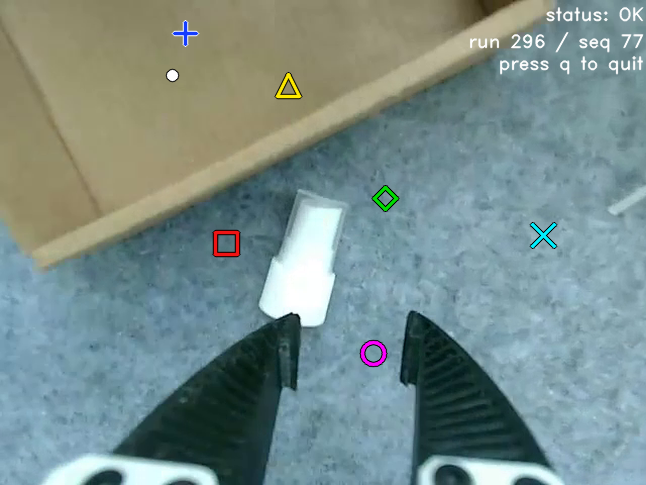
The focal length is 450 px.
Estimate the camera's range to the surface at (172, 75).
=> 15.6 cm
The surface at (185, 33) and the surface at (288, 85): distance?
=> 3.9 cm
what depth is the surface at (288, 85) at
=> 15.3 cm
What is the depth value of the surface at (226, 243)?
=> 16.5 cm
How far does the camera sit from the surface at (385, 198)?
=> 15.8 cm
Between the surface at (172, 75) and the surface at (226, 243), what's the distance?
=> 6.0 cm
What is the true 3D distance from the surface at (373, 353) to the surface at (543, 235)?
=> 7.2 cm
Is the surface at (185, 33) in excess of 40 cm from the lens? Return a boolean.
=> false
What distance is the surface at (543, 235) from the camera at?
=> 15.5 cm
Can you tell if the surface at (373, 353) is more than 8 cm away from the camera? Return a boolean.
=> true
